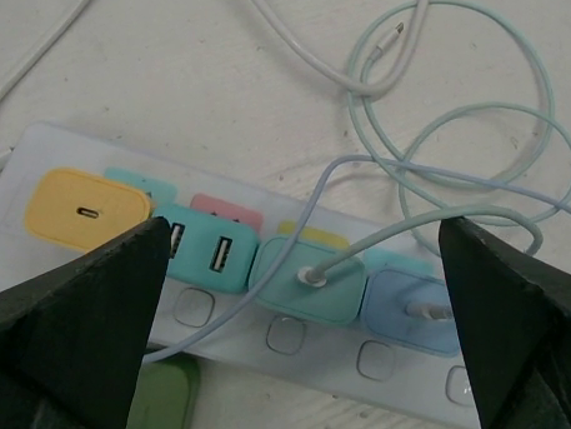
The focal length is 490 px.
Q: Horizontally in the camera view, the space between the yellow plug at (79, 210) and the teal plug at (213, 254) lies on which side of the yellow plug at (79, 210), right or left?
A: right
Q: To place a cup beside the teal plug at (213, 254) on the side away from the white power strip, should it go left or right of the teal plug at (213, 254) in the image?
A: left
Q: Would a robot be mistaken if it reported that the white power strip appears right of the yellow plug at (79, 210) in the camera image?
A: no
